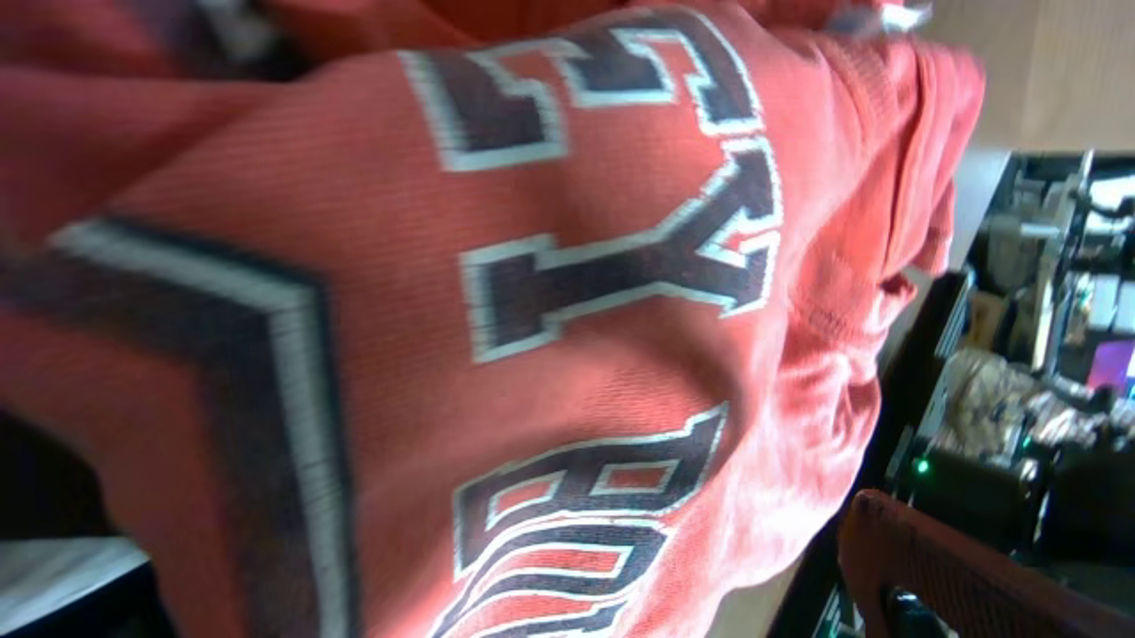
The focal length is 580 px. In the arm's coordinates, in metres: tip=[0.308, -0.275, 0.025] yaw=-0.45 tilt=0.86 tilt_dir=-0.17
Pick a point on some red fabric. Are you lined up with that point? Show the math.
Red fabric: at (293, 171)
Where the gripper would land if it went straight down: (567, 523)
Gap right in the picture ≈ -0.036 m
Gap up in the picture ≈ 0.056 m
Picture right, in the arm's axes = (cos(yaw), sin(yaw)) = (cos(-0.45), sin(-0.45)) = (0.900, -0.435)
Picture up, in the arm's axes = (-sin(yaw), cos(yaw)) = (0.435, 0.900)
Move = gap right · picture right + gap up · picture up = -0.036 · (0.900, -0.435) + 0.056 · (0.435, 0.900) = (-0.008, 0.066) m
Target = tip + move = (0.308, -0.275) + (-0.008, 0.066) = (0.300, -0.209) m
Length of the move = √((-0.008)² + 0.066²) = 0.066 m
Lined up (within 0.02 m)? 0.066 ≥ 0.02, so no
